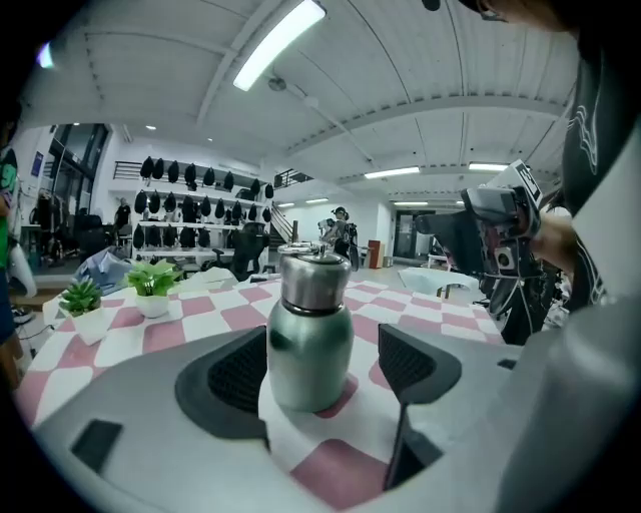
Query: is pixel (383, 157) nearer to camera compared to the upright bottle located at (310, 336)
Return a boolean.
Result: False
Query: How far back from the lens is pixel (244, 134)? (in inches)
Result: 91.7 inches or so.
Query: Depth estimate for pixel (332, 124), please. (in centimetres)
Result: It's 211.1 centimetres away.
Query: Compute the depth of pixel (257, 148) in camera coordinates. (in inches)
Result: Depth: 103.3 inches.
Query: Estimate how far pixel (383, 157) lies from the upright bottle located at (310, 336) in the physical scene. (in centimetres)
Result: About 385.2 centimetres.
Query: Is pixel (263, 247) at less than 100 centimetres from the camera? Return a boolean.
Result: False
